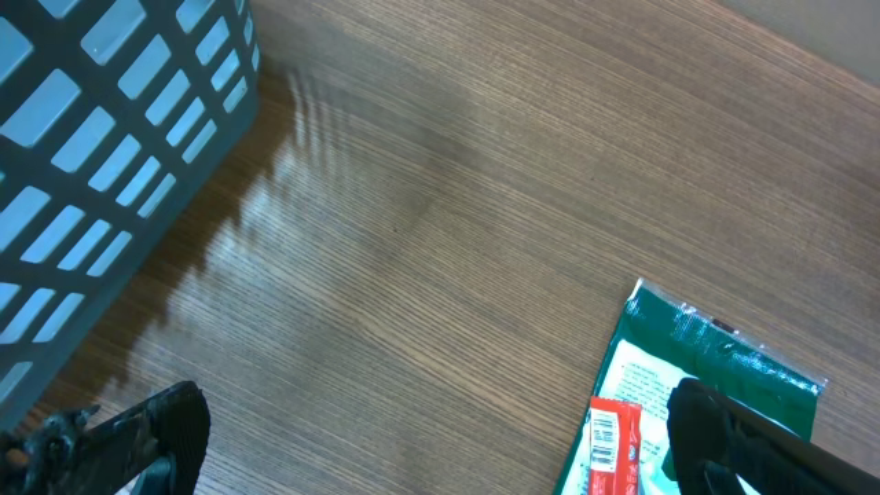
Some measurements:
Suppose the camera sits at the origin with axes x right, y down, z forward. Where, in inches, is the red packet?

(4.2, 4.5, 10.8)

Along the camera axes (x right, y down, z forward), how far is the green package from the camera in each direction? Give signed values in inches.

(6.0, 2.5, 11.5)

